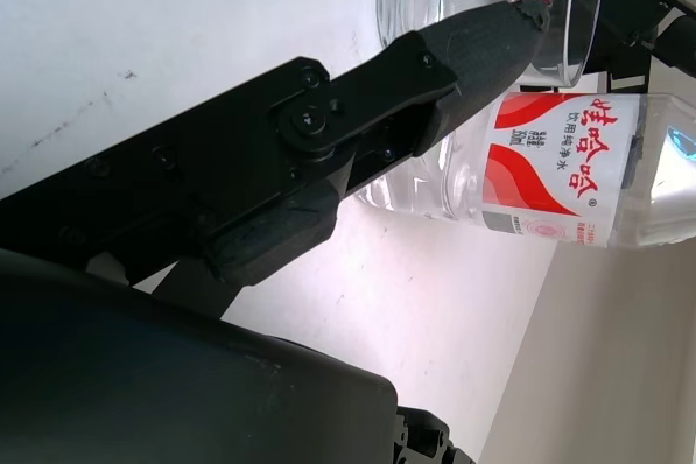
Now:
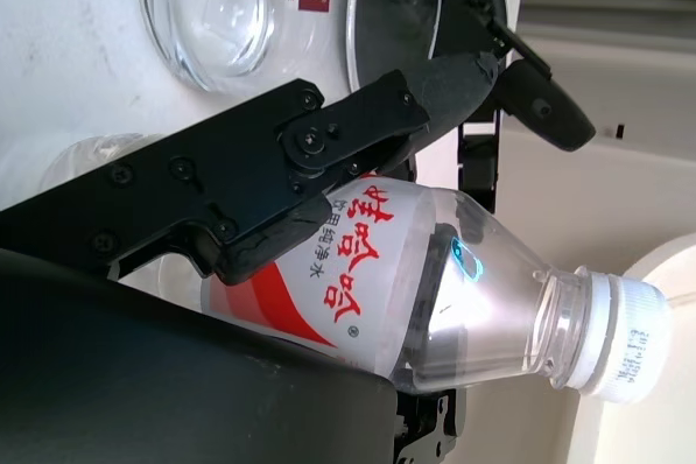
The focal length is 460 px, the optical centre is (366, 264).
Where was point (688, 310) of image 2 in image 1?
out of view
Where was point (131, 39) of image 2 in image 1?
[372, 48]
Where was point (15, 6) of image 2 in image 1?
[327, 43]
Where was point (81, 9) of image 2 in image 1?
[351, 35]
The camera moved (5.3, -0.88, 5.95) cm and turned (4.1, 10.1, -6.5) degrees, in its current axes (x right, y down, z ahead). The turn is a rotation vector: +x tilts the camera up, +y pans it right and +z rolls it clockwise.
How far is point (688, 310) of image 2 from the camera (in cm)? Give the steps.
Same point in image 1: out of view, so can't triangulate
Estimated depth ≈ 105.9 cm
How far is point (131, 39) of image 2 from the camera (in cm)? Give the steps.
Same point in image 1: (372, 48)
Lens distortion: small
With the camera's turn undone = (372, 48) rotated by (-4.1, -10.1, 6.5) degrees = (314, 83)
Shift in x = 314 - 131 = 183 px
Pixels from centre = 314 - 366 = -52 px
Depth = (focal length × move right - pixels from centre × move ahead) / shift = (460 × 5.3 - (-52) × 5.95) / 183 = (2438 - (-309.4)) / 183 = 2747.4 / 183 = 15.0 cm
